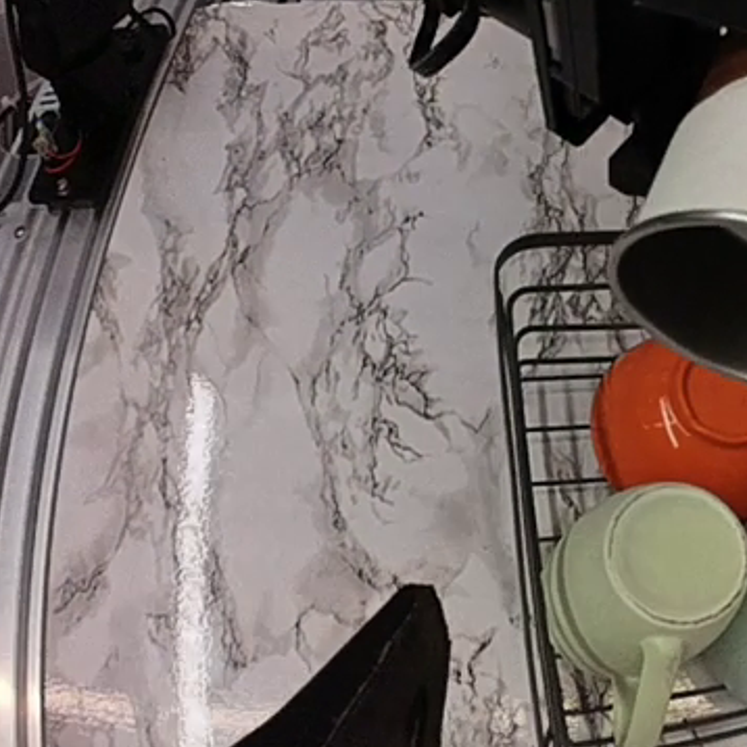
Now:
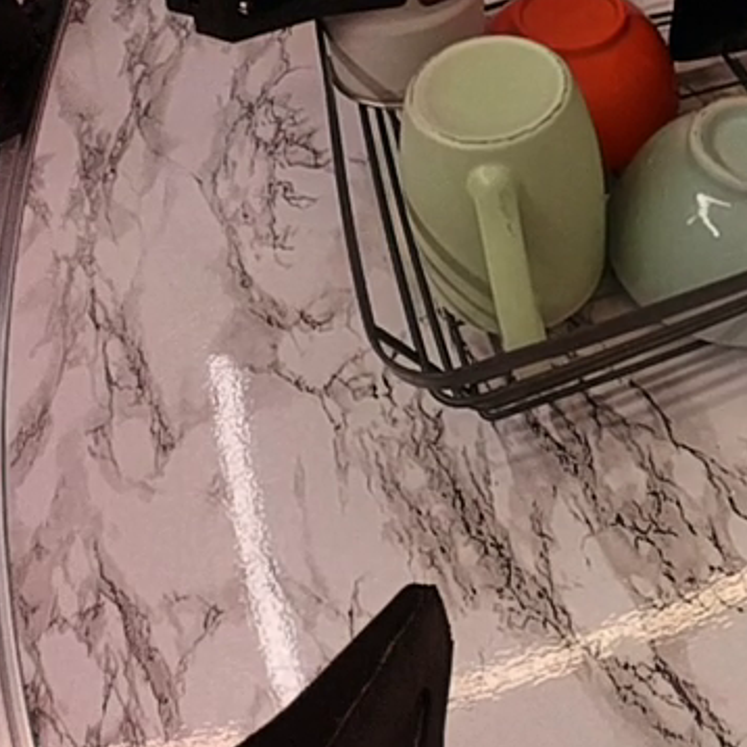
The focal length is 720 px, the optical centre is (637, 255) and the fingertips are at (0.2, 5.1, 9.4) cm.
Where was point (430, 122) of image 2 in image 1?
[625, 582]
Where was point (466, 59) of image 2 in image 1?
[663, 512]
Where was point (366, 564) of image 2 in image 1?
out of view
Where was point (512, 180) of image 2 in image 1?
[681, 647]
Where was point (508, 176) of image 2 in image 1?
[680, 645]
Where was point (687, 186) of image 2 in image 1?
out of view
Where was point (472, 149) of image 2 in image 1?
[660, 624]
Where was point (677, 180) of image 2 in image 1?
out of view
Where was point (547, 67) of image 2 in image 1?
[733, 544]
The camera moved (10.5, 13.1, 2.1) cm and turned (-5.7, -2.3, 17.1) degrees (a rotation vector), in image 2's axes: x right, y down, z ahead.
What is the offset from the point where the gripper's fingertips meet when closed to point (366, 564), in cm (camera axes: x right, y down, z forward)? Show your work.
Same point in image 1: out of view, so can't triangulate
Depth by eye ≈ 26.8 cm
Right of the camera ≈ -11.4 cm
Down from the camera ≈ 12.9 cm
Offset = (right, down, depth) − fingertips = (-11.4, 12.9, 26.8) − (0.2, 5.1, 9.4) = (-11.6, 7.8, 17.4) cm
Would the fingertips close on that exact spot? no
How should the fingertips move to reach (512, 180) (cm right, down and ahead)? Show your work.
Same point in image 1: (681, 647)
Lens distortion: too large to triangulate
Depth by eye ≈ 22.8 cm
Right of the camera = (x − centre x) × depth / focal length = (512 − 637) × 22.8 / 720 = -4.0 cm
Down from the camera = (y − centre y) × depth / focal length = (180 − 255) × 22.8 / 720 = -2.4 cm
Offset = (right, down, depth) − fingertips = (-4.0, -2.4, 22.8) − (0.2, 5.1, 9.4) = (-4.2, -7.5, 13.4) cm
Would the fingertips close on that exact spot? no
